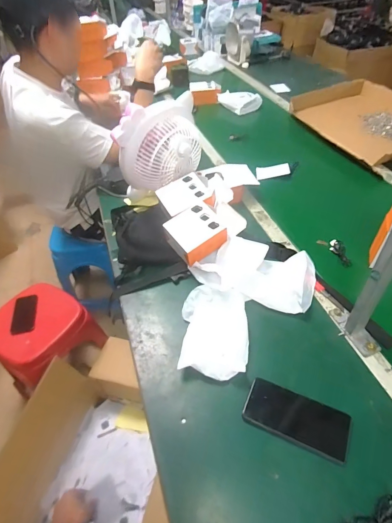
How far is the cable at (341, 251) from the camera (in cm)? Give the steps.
Edges: (329, 241), (351, 265)
True size parallel to the image plane ≈ 7.7 cm
Size in the image = √((351 - 329)² + (265 - 241)²) = 33 px
Focal length ≈ 320 px
Distance from the camera = focal length × true size / size in the image = 320 × 7.7 / 33 = 74.7 cm
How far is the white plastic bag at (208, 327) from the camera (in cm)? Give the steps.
Edges: (212, 288), (212, 379)
True size parallel to the image plane ≈ 17.5 cm
Size in the image = 379 - 288 = 91 px
Distance from the camera = focal length × true size / size in the image = 320 × 17.5 / 91 = 61.5 cm
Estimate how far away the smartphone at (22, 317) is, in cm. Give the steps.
Edges: (28, 295), (21, 334)
True size parallel to the image plane ≈ 12.7 cm
Size in the image = √((28 - 21)² + (334 - 295)²) = 40 px
Distance from the camera = focal length × true size / size in the image = 320 × 12.7 / 40 = 101.6 cm
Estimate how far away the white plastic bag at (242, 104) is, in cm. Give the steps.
Edges: (217, 101), (262, 103)
True size parallel to the image plane ≈ 19.0 cm
Size in the image = √((262 - 217)² + (103 - 101)²) = 45 px
Distance from the camera = focal length × true size / size in the image = 320 × 19.0 / 45 = 135.1 cm
